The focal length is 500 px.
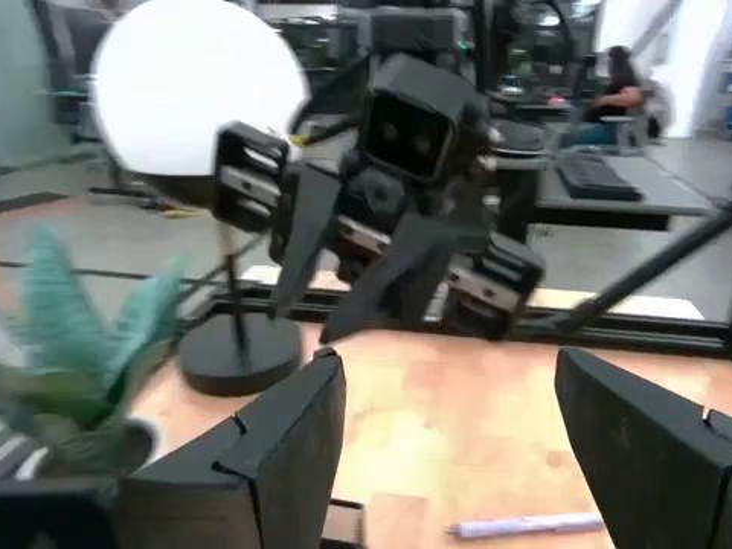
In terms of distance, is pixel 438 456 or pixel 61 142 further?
pixel 61 142

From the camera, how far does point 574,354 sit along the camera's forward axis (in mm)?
97

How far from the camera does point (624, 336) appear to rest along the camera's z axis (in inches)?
24.99

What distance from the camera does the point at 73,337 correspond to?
39.5 centimetres

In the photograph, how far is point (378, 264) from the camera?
0.761ft

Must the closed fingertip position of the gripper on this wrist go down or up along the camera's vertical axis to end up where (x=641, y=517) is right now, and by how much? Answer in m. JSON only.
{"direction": "down", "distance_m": 0.017}

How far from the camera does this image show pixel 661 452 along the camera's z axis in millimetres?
67

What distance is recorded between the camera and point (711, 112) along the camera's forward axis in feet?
15.21

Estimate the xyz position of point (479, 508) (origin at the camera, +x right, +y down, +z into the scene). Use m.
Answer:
(0.099, 0.203, 0.417)

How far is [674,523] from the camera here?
6.4cm

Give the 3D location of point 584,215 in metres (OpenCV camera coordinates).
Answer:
(0.483, -0.129, 1.053)

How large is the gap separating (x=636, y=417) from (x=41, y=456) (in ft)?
1.46

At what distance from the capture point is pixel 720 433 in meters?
0.06

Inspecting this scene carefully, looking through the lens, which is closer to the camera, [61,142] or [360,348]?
[360,348]

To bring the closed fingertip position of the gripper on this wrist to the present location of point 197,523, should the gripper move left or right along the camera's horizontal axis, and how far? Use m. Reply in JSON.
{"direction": "left", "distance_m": 0.034}

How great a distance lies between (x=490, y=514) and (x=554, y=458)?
9.8 cm

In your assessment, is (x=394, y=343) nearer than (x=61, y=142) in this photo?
Yes

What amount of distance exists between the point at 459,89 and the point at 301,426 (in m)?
0.23

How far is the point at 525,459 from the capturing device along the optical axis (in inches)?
18.29

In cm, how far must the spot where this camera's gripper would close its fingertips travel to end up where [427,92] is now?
17.7

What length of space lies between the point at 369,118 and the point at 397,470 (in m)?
0.34

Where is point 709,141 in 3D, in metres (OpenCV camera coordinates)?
(3.625, -1.409, 4.912)

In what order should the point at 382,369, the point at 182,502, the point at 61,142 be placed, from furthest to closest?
1. the point at 61,142
2. the point at 382,369
3. the point at 182,502

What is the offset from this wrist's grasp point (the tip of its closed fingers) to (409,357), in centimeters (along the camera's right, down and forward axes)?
(3.9, 8.8, 52.9)

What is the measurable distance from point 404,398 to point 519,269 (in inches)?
13.49

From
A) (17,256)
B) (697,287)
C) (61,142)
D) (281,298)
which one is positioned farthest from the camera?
(61,142)

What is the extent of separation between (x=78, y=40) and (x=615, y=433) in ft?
16.53
